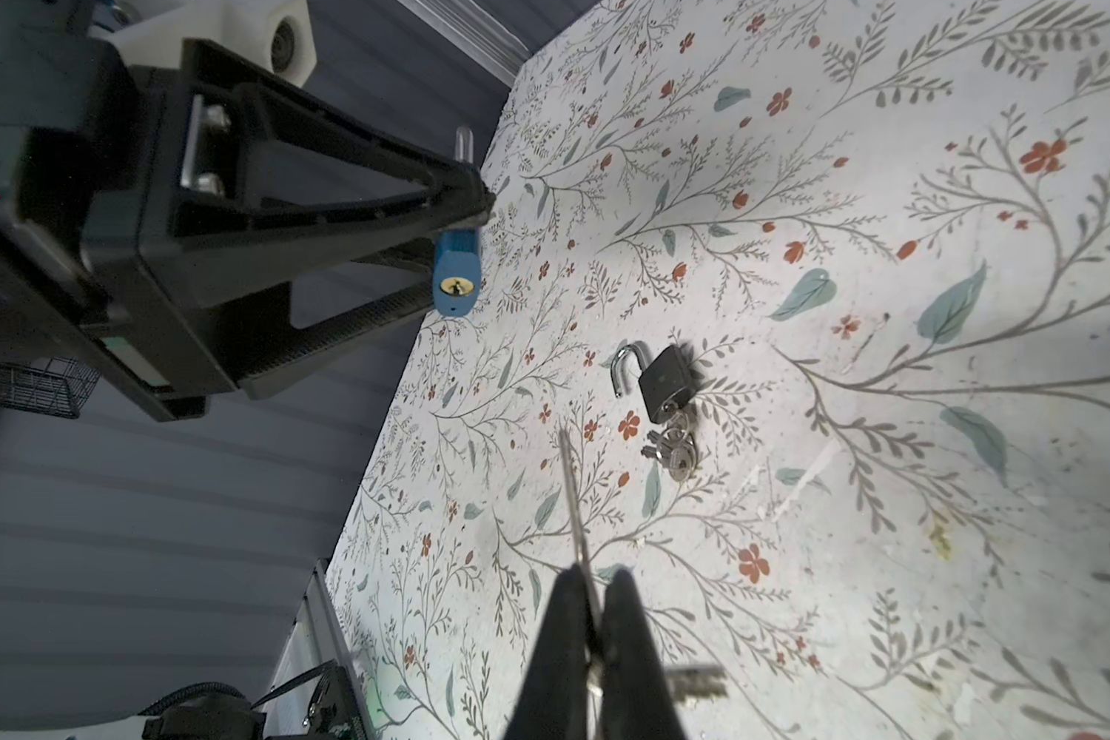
The black padlock is how far from the camera?
268 millimetres
To pick up the black padlock, how wide is it across?
33 millimetres
